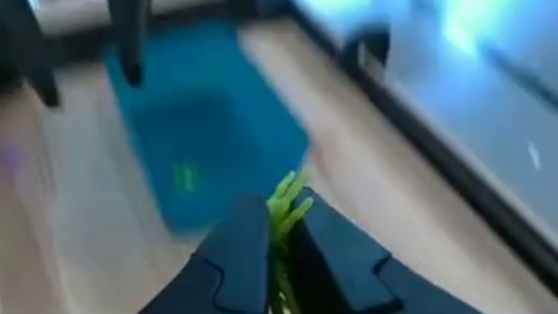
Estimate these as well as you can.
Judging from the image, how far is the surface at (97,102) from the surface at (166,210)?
19.0 cm
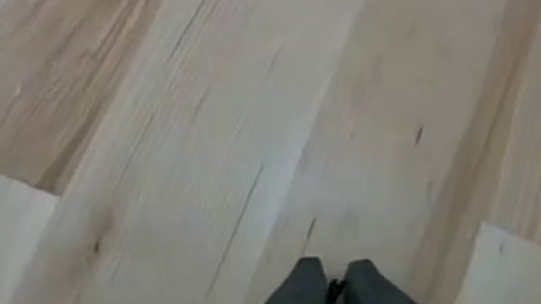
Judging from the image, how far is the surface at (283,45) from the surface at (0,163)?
5.4 cm
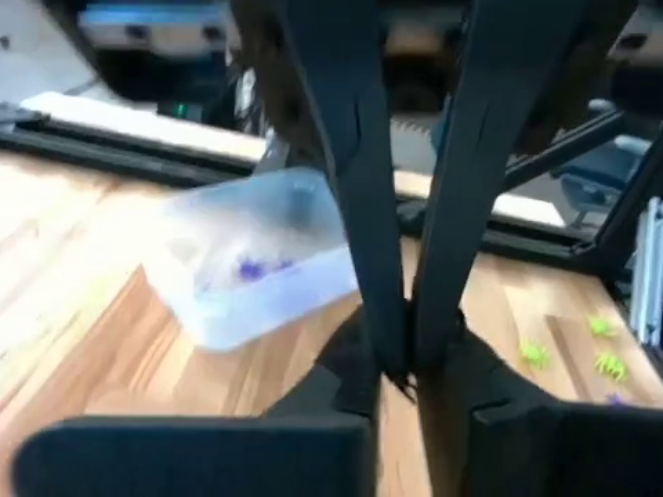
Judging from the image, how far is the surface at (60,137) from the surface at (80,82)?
299.5 cm
